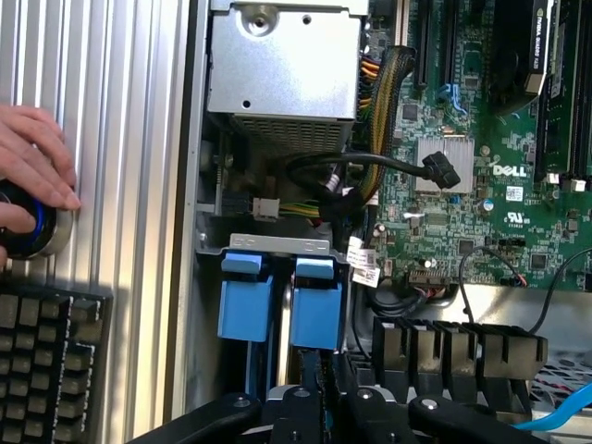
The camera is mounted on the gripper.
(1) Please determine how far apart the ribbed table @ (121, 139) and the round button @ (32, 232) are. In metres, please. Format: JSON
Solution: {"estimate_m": 0.108}
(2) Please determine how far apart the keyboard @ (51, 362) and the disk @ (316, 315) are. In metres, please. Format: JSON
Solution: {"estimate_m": 0.253}
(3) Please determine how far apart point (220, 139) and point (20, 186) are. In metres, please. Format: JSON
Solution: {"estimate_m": 0.212}
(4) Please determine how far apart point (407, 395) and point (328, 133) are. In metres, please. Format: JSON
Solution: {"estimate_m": 0.159}
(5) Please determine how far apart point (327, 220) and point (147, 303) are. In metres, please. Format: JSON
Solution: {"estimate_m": 0.194}
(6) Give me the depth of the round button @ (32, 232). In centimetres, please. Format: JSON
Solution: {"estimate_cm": 30.0}
